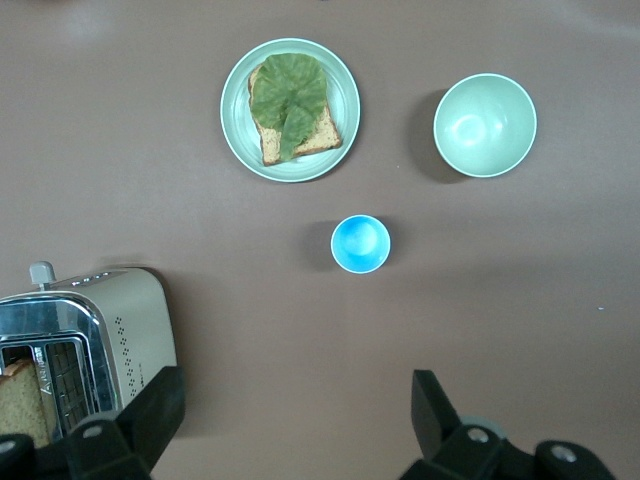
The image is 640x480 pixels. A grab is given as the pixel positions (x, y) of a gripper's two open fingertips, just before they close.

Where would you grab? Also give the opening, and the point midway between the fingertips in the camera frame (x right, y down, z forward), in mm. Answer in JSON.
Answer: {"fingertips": [[340, 269], [392, 233]], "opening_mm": 90, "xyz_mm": [61, 11, 550]}

